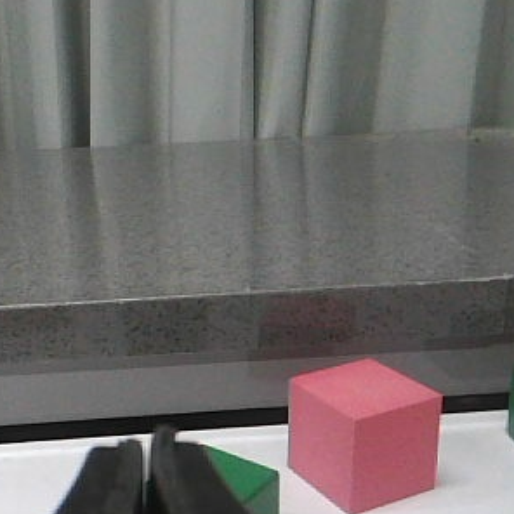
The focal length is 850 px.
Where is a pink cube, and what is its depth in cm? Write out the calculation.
Pixel: (363, 422)
Endpoints: (365, 360), (365, 509)
Size in pixels = 509 - 360 = 149 px
Actual size: about 8.8 cm
Distance = focal length * actual size / size in pixels = 850 * 8.8 / 149 = 50.2 cm
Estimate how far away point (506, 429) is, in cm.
55.0
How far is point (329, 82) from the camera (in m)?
1.07
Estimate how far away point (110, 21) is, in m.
1.05
